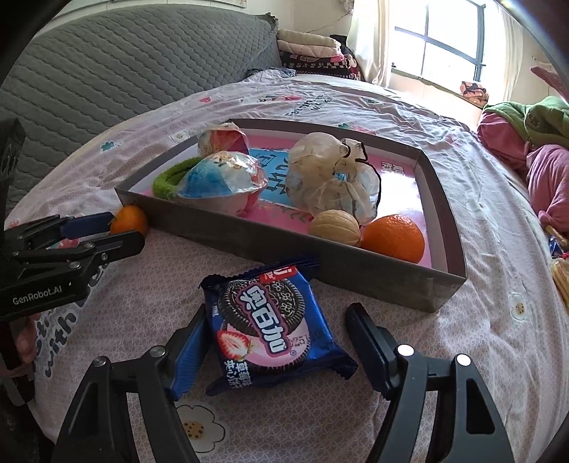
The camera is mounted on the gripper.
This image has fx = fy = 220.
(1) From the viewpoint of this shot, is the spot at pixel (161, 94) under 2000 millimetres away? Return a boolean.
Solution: true
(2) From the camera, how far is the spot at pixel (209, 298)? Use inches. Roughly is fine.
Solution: About 4 inches from the camera.
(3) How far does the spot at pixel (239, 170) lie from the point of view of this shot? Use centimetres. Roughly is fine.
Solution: Approximately 14 centimetres.
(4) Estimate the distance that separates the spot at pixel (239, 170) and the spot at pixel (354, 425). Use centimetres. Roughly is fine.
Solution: About 17 centimetres apart.
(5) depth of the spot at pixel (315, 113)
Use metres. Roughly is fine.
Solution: 0.40 metres from the camera.
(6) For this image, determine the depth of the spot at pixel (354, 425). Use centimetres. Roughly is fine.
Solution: Depth: 8 centimetres.
